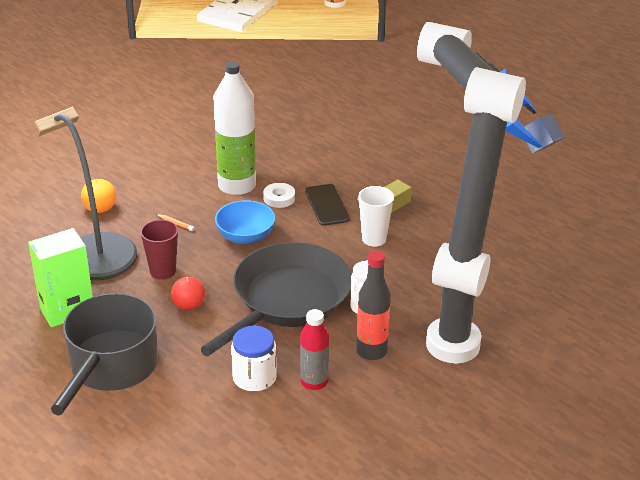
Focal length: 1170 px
Seen from the camera, the cup at (375,214) lies at a depth of 8 ft.
The bottle at (373,311) appears at a camera distance of 7 ft.
As for the point at (87,404) and the point at (395,143), the farther away is the point at (395,143).
The distance from the camera to the phone at (327,204) minus the distance to the point at (498,344) comes out to 1 ft.
The camera is separated from the point at (142,259) by 8 ft.
The distance between the lens and the point at (389,195) is 8 ft.
From the viewpoint of this photo, the point at (265,296) is 8 ft away.
